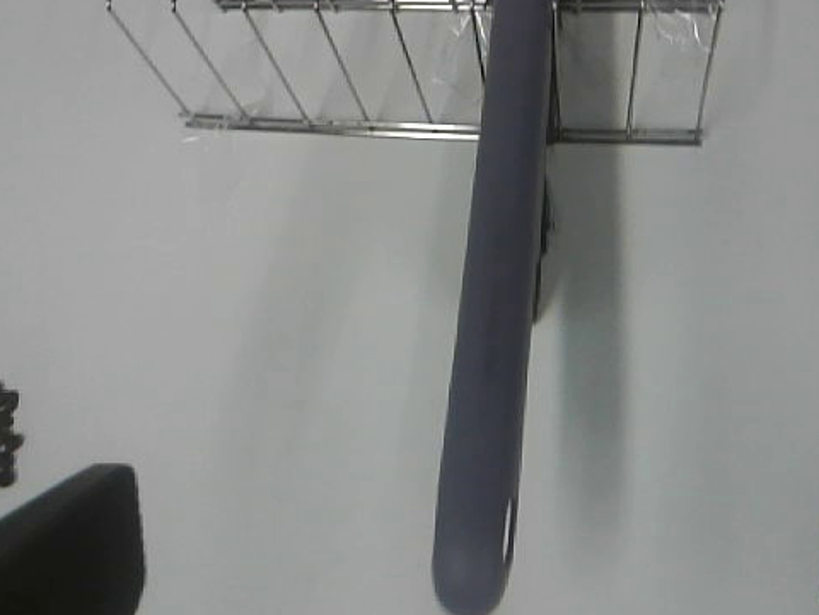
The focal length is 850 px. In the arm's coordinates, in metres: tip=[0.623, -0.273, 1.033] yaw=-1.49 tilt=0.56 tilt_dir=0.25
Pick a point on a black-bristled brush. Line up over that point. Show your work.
Black-bristled brush: pixel (495, 315)
Where the gripper would land: (534, 483)
Gap right in the image ≈ -0.010 m
Gap up in the image ≈ 0.059 m
Image right, in the arm's axes = (cos(yaw), sin(yaw)) = (cos(-1.49), sin(-1.49)) = (0.081, -0.997)
Image up, in the arm's axes = (-sin(yaw), cos(yaw)) = (0.997, 0.081)
Move = gap right × image right + gap up × image up = -0.010 × (0.081, -0.997) + 0.059 × (0.997, 0.081) = (0.058, 0.015) m
New position = tip + move = (0.623, -0.273) + (0.058, 0.015) = (0.681, -0.258) m
Distance to move = √(0.058² + 0.015²) = 0.060 m
Lined up to begin with (within 0.02 m)? 0.060 ≥ 0.02, so no
